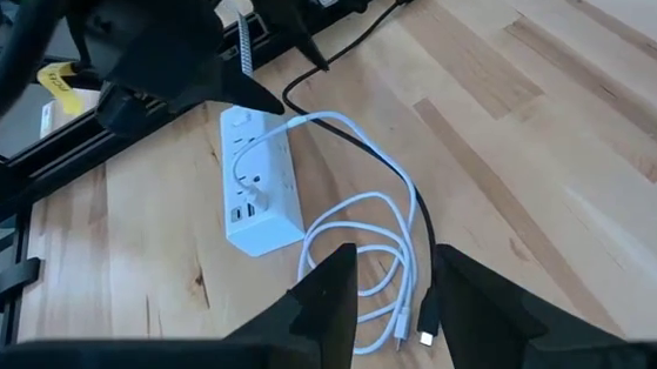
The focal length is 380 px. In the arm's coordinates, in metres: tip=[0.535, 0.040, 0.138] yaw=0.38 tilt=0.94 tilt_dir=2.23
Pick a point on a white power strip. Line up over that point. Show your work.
White power strip: pixel (249, 146)
Where the gripper would land: (464, 340)
Offset right in the image ≈ -0.144 m
Offset up in the image ≈ 0.148 m
Image right, in the arm's axes = (cos(yaw), sin(yaw)) = (cos(0.38), sin(0.38)) = (0.929, 0.371)
Image up, in the arm's axes = (-sin(yaw), cos(yaw)) = (-0.371, 0.929)
Move = offset right × image right + offset up × image up = -0.144 × (0.929, 0.371) + 0.148 × (-0.371, 0.929) = (-0.189, 0.084) m
Goal = tip + move = (0.535, 0.040) + (-0.189, 0.084) = (0.346, 0.124) m
Distance to move = √((-0.189)² + 0.084²) = 0.207 m
Already lined up (within 0.02 m)? 0.207 ≥ 0.02, so no
